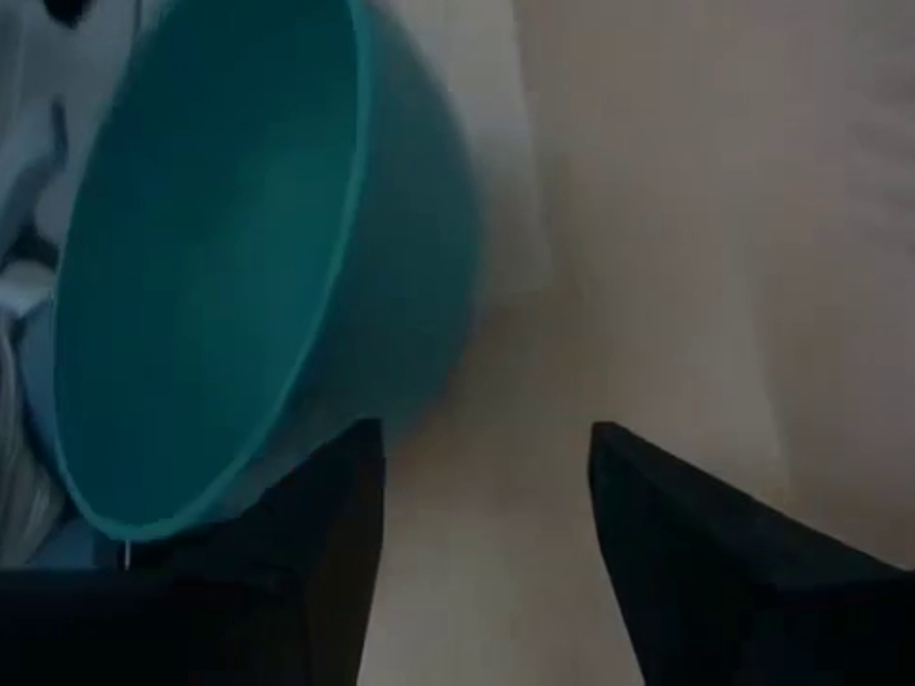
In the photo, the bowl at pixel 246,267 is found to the left of the gripper.
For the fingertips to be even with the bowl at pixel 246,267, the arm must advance 0.115 m.
